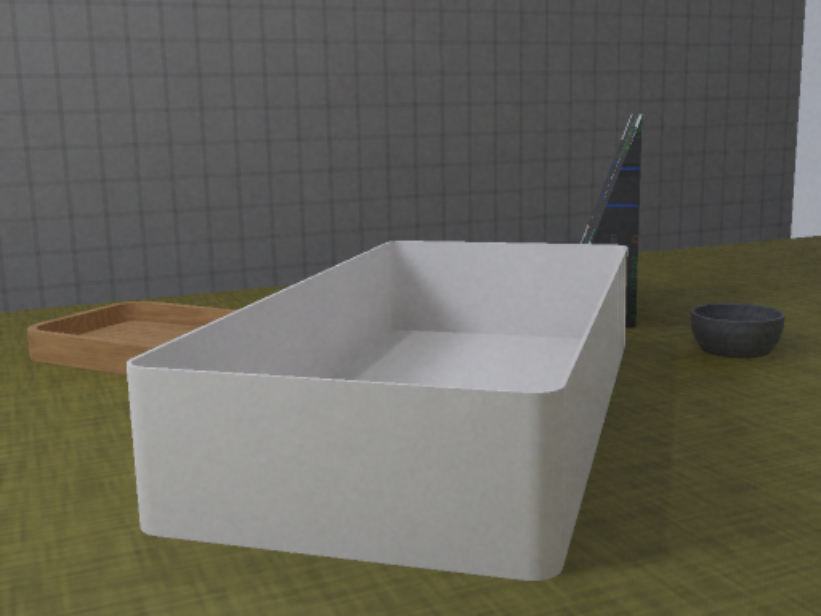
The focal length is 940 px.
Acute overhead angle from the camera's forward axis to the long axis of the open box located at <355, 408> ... 17 degrees
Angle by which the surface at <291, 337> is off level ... 90 degrees
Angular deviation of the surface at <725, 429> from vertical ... 90 degrees
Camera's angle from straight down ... 78 degrees
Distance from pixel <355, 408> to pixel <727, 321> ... 32cm
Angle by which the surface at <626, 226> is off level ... 90 degrees
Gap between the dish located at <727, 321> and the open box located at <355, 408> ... 4cm
